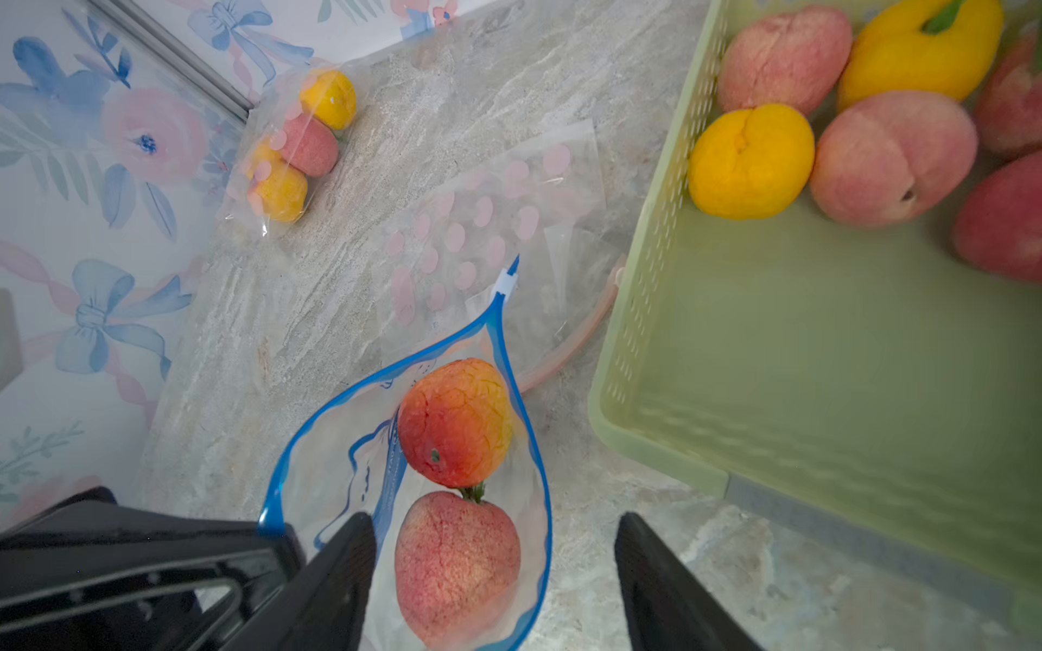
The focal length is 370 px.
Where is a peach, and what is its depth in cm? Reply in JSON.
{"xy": [898, 145], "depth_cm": 19.4}
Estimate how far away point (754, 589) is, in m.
0.21
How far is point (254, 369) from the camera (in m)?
0.44
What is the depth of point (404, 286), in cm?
37.6
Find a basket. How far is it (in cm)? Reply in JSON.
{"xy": [819, 369], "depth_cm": 22.3}
